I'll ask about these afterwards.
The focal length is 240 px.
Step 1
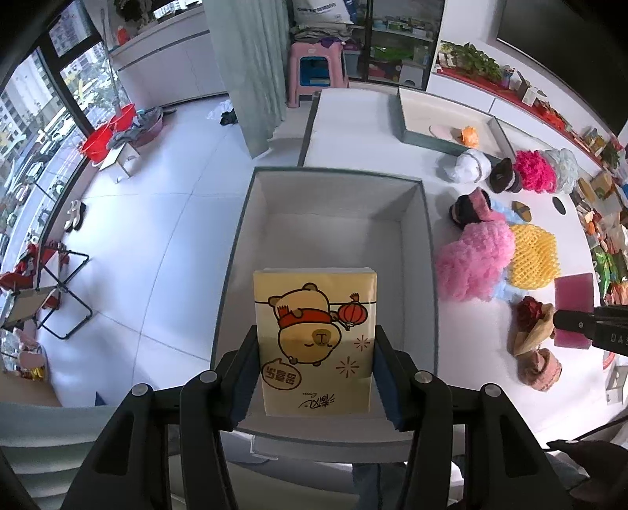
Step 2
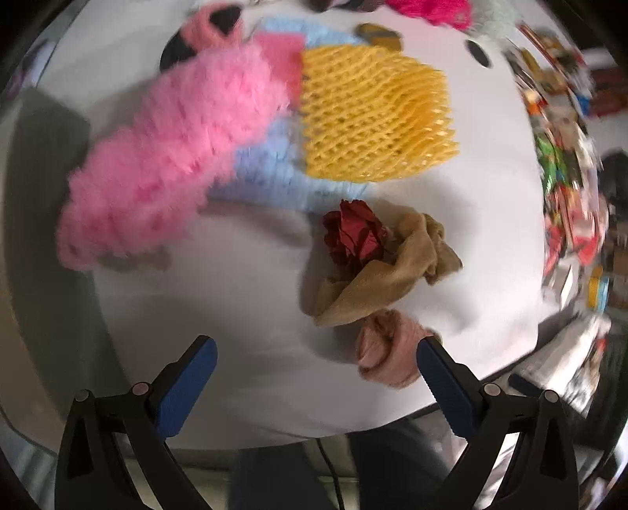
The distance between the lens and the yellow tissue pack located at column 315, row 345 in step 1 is 95 mm.
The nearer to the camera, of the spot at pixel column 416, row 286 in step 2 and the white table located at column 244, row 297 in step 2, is the white table located at column 244, row 297 in step 2.
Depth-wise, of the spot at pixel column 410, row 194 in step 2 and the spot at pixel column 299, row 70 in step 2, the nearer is the spot at pixel column 299, row 70 in step 2.
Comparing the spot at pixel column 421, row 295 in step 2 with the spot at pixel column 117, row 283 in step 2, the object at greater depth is the spot at pixel column 421, row 295 in step 2.
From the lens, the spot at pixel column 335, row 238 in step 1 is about 317 mm away.
